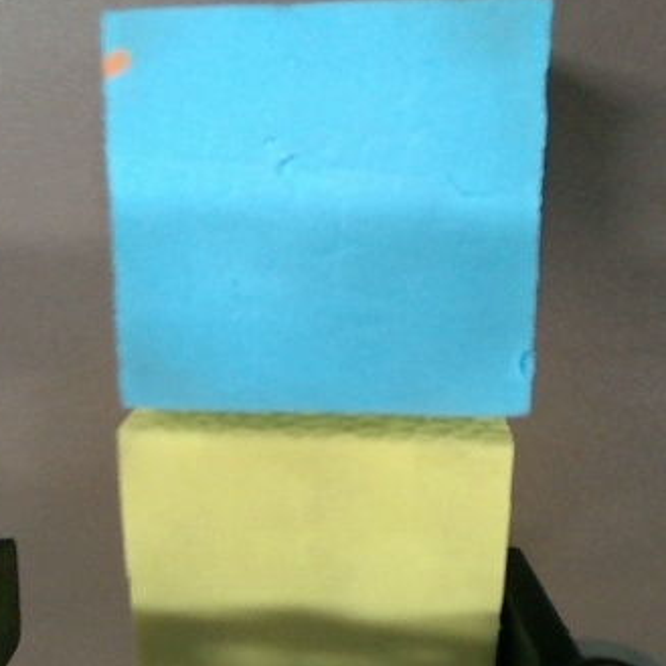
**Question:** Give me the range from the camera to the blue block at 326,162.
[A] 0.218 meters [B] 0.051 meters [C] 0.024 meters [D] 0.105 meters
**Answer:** D

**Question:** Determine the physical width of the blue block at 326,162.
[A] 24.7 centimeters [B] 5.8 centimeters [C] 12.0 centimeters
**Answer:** B

